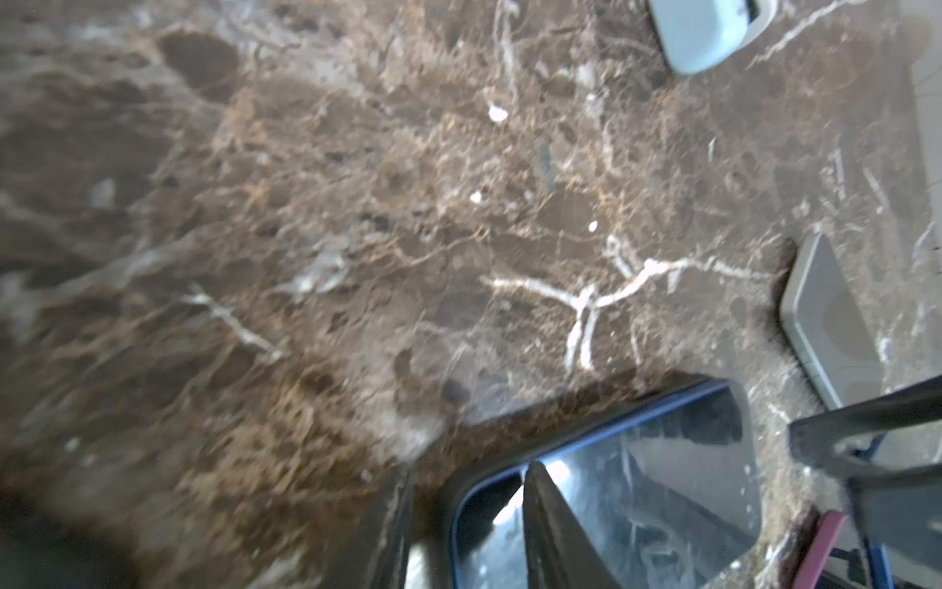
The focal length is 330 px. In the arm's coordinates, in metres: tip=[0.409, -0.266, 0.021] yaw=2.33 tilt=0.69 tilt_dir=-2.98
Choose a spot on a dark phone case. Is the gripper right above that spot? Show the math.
Dark phone case: pixel (639, 410)
Where the gripper would land: (463, 485)
Offset right in the picture: about 0.070 m
Offset up in the picture: about 0.013 m
Picture right, in the arm's axes = (cos(yaw), sin(yaw)) = (cos(2.33), sin(2.33)) = (-0.688, 0.725)
Picture up, in the arm's axes = (-sin(yaw), cos(yaw)) = (-0.725, -0.688)
Move = offset right * picture right + offset up * picture up = 0.070 * (-0.688, 0.725) + 0.013 * (-0.725, -0.688) = (-0.058, 0.042) m
Target = tip + move = (0.409, -0.266) + (-0.058, 0.042) = (0.351, -0.224) m
Length of the move = sqrt((-0.058)^2 + 0.042^2) = 0.072 m
Lined up (within 0.02 m)? 0.072 >= 0.02, so no
